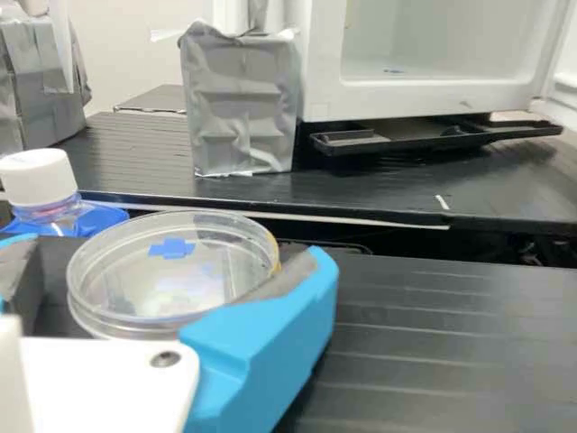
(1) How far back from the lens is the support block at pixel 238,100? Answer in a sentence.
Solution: The estimated depth of the support block at pixel 238,100 from the camera is 12.7 inches.
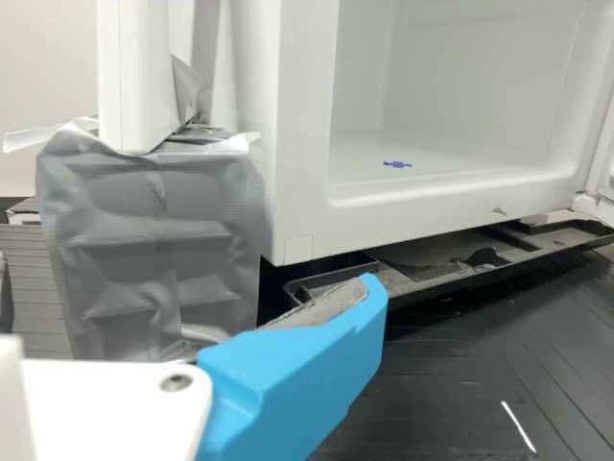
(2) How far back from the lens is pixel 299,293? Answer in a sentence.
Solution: The estimated depth of pixel 299,293 from the camera is 9.4 inches.
